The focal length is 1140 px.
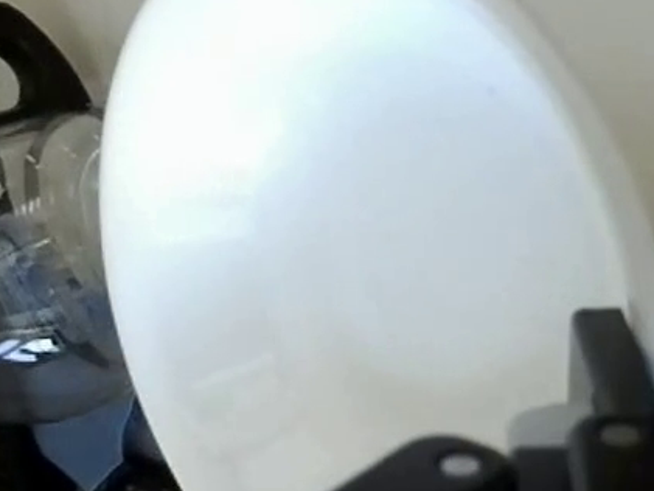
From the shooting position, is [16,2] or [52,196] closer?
[52,196]

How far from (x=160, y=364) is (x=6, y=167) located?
12.80 inches

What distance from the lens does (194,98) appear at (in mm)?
236

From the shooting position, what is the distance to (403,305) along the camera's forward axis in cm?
24.2

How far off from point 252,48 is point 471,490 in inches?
5.04

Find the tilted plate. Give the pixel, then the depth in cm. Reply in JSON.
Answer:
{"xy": [356, 182], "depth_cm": 23.8}

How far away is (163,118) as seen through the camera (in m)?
0.241

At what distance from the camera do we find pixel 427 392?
0.798 ft

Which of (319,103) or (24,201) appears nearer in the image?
(319,103)

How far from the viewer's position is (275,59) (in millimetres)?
223

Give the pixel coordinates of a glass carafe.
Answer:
(16,263)

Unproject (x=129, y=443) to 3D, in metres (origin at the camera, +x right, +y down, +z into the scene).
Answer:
(-0.122, 0.124, 0.728)

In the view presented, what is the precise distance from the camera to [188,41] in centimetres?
22.5

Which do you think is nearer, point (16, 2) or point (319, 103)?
point (319, 103)

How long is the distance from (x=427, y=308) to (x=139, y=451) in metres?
0.525

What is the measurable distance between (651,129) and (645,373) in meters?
0.264

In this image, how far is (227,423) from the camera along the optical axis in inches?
10.31

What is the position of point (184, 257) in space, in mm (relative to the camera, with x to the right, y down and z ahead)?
(-31, 3, 258)

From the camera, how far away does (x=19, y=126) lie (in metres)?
0.575
